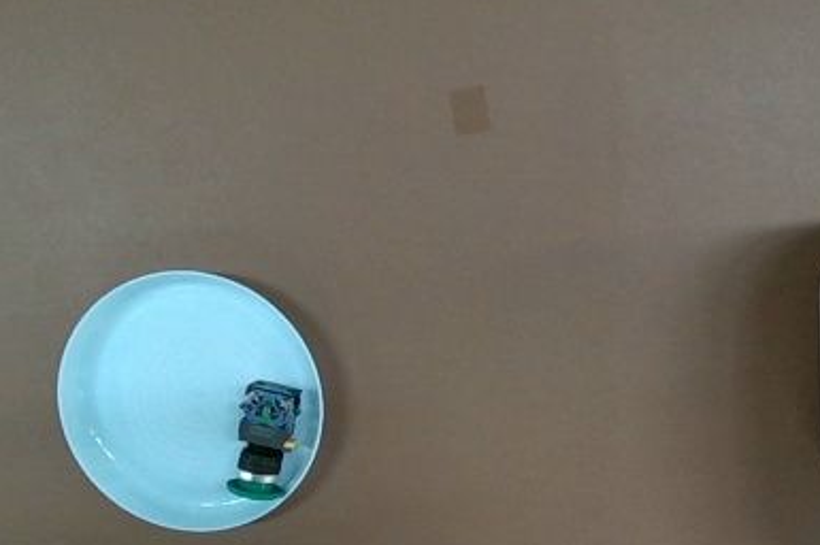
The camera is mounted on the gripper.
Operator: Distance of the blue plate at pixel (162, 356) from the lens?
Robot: 0.580m.
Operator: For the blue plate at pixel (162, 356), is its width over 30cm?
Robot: No.
